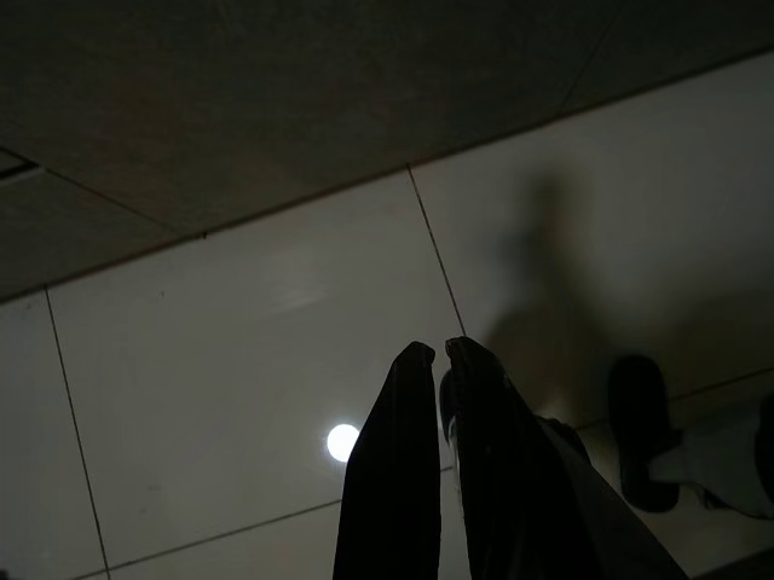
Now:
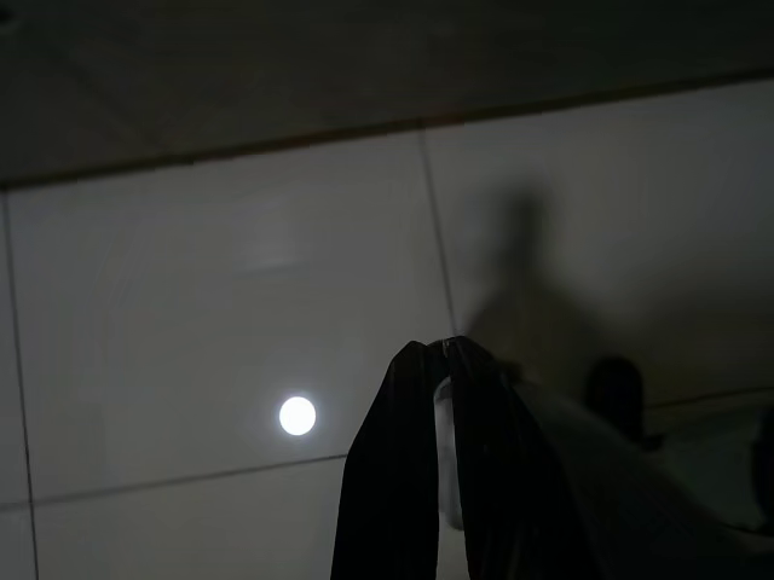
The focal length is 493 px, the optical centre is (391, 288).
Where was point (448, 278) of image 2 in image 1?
[457, 304]
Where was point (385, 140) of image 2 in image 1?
[377, 185]
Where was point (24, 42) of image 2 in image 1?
[48, 176]
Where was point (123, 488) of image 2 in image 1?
[188, 546]
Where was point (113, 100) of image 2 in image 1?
[127, 203]
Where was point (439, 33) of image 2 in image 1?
[404, 94]
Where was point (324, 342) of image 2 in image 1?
[351, 382]
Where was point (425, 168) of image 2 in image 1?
[419, 204]
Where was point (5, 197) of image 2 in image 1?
[46, 294]
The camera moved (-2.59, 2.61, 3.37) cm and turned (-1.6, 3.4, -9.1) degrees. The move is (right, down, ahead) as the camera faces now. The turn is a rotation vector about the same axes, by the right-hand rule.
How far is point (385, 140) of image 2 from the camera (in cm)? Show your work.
In image 1: (377, 185)
Lens distortion: small
Corrected for the turn = (377, 185) rotated by (1.6, -3.4, 9.1) degrees = (365, 167)
Parallax in y = 167 - 140 = 27 px
Pixels from centre = 167 - 288 = -121 px
Depth = (focal length * move down - pixels from centre * move ahead) / parallax = (493 * 2.61 - (-121) * 3.37) / 27 = (1286.73 - (-407.77)) / 27 = 1694.5 / 27 = 62.8 cm
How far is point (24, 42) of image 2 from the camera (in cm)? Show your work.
In image 1: (48, 176)
Lens distortion: small
Corrected for the turn = (48, 176) rotated by (1.6, -3.4, 9.1) degrees = (24, 98)
Parallax in y = 98 - 42 = 56 px
Pixels from centre = 98 - 288 = -190 px
Depth = (focal length * move down - pixels from centre * move ahead) / parallax = (493 * 2.61 - (-190) * 3.37) / 56 = (1286.73 - (-640.3)) / 56 = 1927.03 / 56 = 34.4 cm
